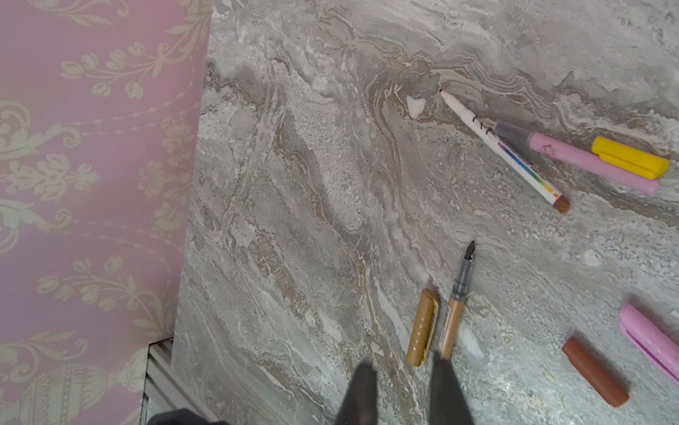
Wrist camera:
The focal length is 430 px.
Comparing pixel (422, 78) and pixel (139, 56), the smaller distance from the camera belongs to pixel (422, 78).
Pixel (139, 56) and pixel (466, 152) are 51.2 centimetres apart.
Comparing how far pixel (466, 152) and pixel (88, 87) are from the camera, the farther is pixel (88, 87).
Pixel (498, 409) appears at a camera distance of 32.6 centimetres.
